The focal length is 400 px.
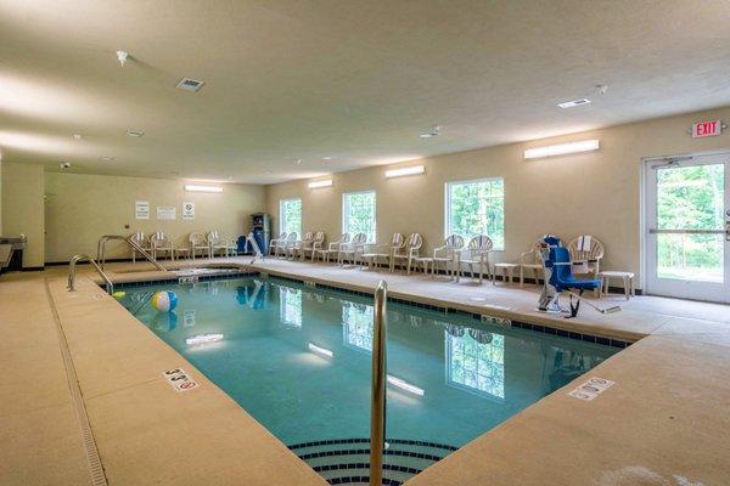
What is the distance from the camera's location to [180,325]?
516cm

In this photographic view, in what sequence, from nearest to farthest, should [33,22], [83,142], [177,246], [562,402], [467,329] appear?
[562,402], [33,22], [467,329], [83,142], [177,246]

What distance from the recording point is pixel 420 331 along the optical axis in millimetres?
4789

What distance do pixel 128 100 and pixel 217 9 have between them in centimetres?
260

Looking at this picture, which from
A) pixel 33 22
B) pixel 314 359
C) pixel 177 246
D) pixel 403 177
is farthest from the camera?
pixel 177 246

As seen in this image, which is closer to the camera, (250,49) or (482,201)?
(250,49)

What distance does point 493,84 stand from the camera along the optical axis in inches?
165

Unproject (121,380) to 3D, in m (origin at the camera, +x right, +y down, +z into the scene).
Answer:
(-1.53, 0.87, 2.54)

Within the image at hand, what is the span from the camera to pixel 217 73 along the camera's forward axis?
3.90m

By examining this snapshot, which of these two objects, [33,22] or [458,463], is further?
[33,22]

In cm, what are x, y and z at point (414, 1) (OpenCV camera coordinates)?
(32, -158, 265)

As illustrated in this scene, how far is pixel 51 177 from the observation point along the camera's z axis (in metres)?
10.5

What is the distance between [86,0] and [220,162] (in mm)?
6742

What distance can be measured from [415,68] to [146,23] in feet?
7.29

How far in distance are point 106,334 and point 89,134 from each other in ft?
13.9

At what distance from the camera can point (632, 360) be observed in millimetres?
2986

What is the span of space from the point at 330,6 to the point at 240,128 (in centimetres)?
372

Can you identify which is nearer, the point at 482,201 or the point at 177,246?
the point at 482,201

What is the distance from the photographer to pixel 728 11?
9.16 feet

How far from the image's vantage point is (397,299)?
5980 millimetres

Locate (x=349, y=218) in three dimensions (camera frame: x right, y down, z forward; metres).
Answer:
(-0.42, -0.68, 11.03)

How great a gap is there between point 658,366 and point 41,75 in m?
5.85

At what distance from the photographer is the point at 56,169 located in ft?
32.8
